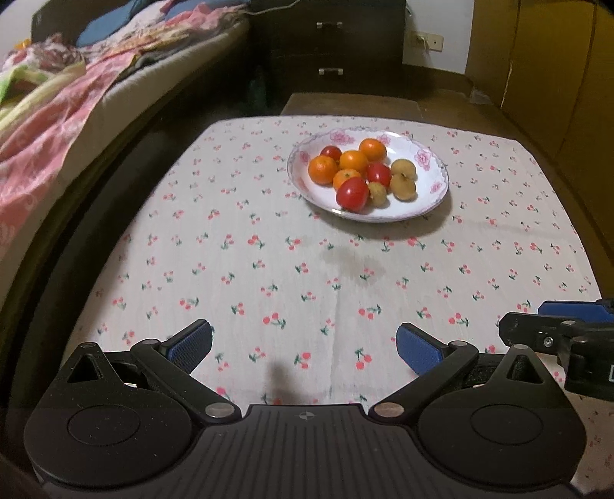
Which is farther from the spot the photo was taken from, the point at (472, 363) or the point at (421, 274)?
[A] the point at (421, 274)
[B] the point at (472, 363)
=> A
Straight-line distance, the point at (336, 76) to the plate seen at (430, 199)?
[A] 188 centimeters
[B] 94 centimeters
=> B
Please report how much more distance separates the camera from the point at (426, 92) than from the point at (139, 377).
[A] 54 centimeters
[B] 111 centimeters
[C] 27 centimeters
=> B
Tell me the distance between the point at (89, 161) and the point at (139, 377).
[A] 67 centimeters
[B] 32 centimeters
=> B
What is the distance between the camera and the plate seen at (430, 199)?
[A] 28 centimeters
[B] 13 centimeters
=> A
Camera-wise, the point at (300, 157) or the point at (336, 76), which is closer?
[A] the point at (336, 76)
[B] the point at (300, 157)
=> B
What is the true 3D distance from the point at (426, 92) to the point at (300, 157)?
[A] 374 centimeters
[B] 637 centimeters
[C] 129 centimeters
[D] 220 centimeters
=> C
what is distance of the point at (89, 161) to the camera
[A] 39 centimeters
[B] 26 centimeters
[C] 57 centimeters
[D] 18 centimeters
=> B
